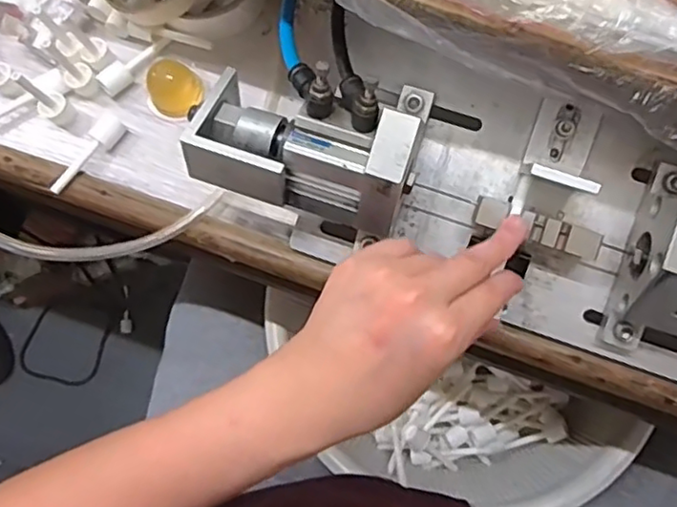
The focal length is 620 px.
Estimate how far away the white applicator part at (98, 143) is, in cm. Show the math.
Edges: (118, 118), (52, 193)
Actual size ≈ 7.0 cm
Apparent size = √((118 - 52)² + (193 - 118)²) = 100 px
Depth = focal length · actual size / apparent size = 620 · 7.0 / 100 = 43.4 cm
